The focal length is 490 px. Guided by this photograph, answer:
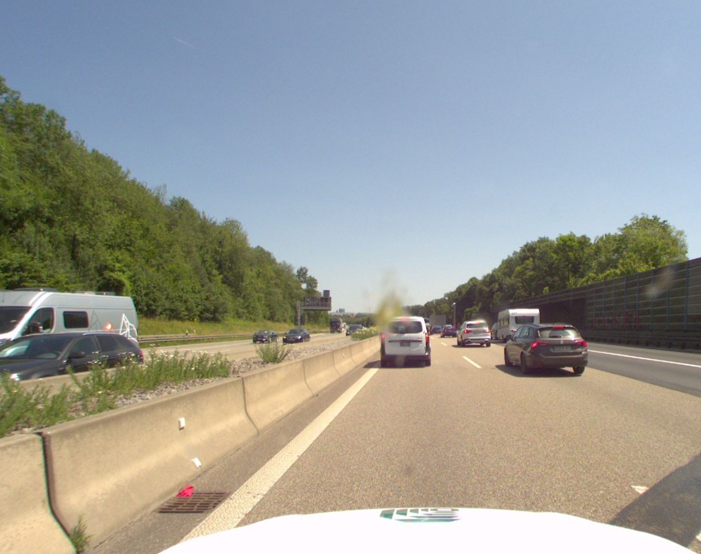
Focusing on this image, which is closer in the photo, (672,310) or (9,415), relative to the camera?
(9,415)

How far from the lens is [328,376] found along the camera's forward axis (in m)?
12.2

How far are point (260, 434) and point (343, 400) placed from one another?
297 centimetres

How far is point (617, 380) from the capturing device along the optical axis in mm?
10750

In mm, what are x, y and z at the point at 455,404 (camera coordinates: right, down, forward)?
(1929, 2289, 8456)

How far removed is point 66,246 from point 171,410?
50.8 metres

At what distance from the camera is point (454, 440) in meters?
5.93

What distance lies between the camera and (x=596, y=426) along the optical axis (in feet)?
20.5

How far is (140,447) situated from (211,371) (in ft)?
12.3

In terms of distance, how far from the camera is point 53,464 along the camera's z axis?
3422 mm

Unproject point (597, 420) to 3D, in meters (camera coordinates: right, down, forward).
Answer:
(3.68, 2.09, 6.63)

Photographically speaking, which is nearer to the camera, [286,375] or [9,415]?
[9,415]

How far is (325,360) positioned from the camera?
12.5m

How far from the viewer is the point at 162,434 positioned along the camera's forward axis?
4677 mm

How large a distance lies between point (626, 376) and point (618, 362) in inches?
168

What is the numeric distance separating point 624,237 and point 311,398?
5511 cm

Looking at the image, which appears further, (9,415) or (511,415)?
(511,415)

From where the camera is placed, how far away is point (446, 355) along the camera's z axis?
21540 mm

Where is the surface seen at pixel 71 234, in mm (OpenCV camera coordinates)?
(-26122, -3713, 51023)

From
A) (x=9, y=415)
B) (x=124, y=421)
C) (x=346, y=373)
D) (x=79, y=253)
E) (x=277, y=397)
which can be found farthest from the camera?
(x=79, y=253)

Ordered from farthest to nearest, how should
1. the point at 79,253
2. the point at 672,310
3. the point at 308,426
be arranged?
the point at 79,253, the point at 672,310, the point at 308,426

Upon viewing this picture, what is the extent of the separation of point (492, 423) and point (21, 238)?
44619 mm

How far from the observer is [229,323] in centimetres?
7717
